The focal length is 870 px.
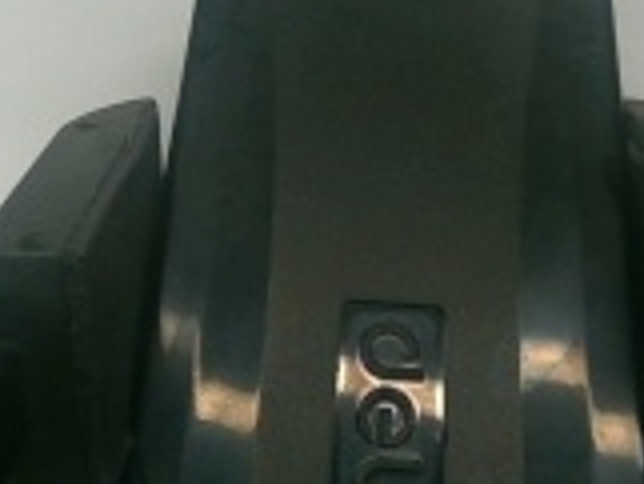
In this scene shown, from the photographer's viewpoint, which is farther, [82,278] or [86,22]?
[86,22]

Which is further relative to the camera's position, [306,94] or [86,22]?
[86,22]

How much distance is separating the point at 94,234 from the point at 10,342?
0.036 ft

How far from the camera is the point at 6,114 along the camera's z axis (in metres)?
0.133

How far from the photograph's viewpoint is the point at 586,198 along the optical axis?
0.088 m

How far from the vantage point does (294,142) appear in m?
0.090

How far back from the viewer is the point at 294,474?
0.252 feet

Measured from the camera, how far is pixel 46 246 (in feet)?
0.230

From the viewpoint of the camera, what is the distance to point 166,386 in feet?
0.267

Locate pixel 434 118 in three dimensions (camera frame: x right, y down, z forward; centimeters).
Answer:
(1.2, -1.3, 9.1)

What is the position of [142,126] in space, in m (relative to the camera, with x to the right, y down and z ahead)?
(-0.019, -0.013, 0.093)

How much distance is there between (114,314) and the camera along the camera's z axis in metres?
0.078

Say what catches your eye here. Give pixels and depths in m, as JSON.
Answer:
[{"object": "black eraser", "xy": [398, 298], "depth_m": 0.083}]

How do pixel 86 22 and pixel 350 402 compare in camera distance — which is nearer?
pixel 350 402

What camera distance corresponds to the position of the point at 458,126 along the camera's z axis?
9.1 cm

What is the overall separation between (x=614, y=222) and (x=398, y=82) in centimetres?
2.7

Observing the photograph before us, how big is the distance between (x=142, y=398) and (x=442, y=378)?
0.091ft

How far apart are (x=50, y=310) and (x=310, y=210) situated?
2.8cm
